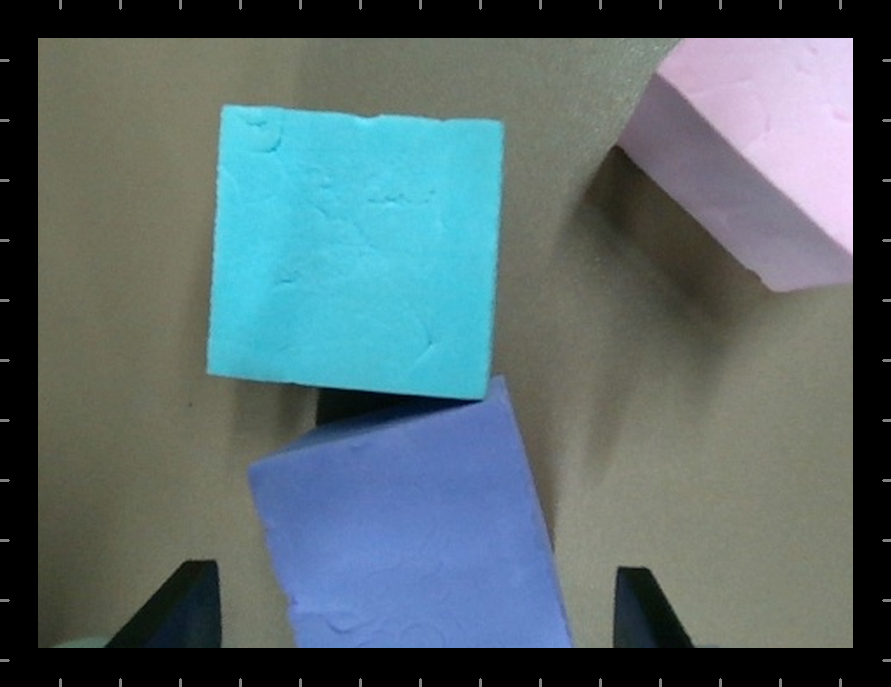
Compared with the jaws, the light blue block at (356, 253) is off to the left.
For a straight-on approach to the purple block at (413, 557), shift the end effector 0 mm to the left and 18 mm up.
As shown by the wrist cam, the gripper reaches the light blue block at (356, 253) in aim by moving up.
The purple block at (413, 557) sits 146 mm from the camera.
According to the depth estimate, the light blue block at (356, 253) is 144 mm from the camera.
